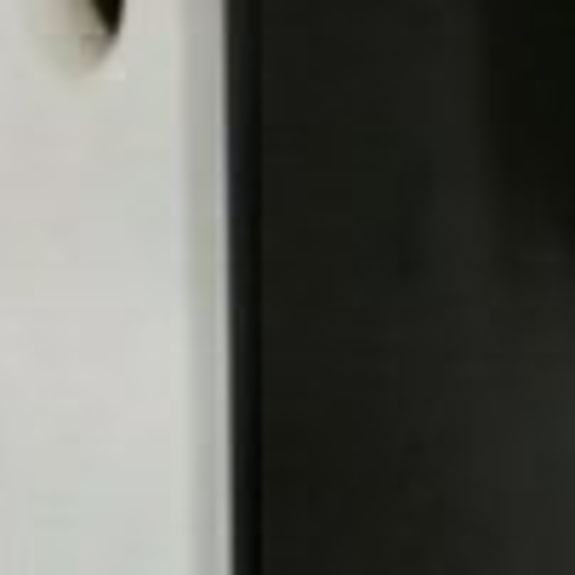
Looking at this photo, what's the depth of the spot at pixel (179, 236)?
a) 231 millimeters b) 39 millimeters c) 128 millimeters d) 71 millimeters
c
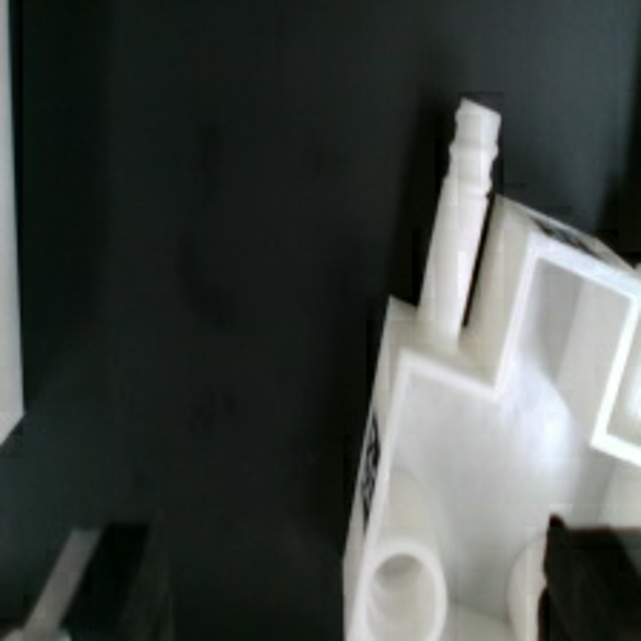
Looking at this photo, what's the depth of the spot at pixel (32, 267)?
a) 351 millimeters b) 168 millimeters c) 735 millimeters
b
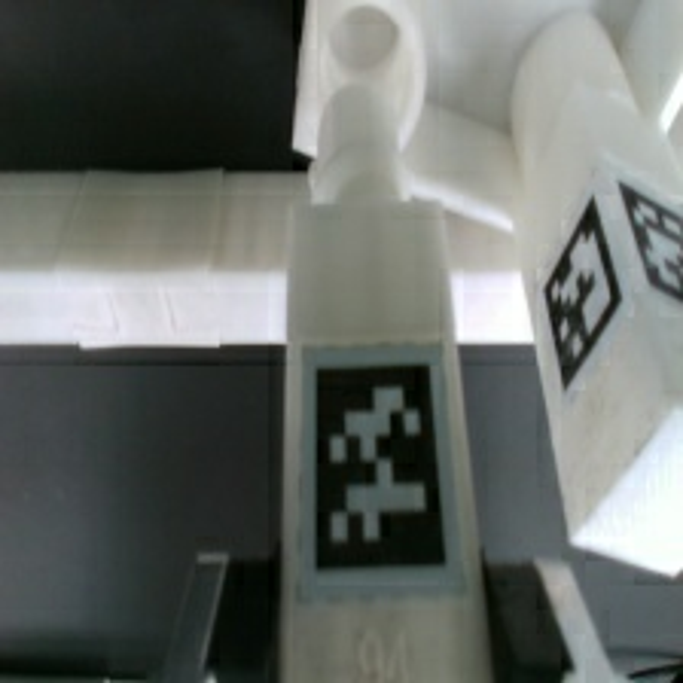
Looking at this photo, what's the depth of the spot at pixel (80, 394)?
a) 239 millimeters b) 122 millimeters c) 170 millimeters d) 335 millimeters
a
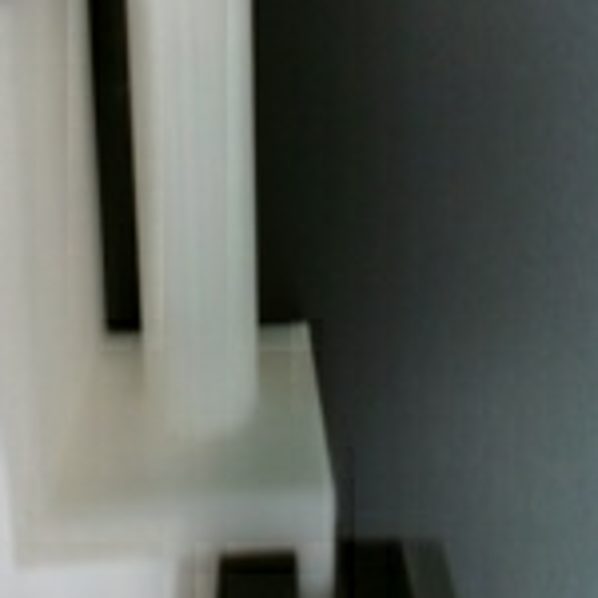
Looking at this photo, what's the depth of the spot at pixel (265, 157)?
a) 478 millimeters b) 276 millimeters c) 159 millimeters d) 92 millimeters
d
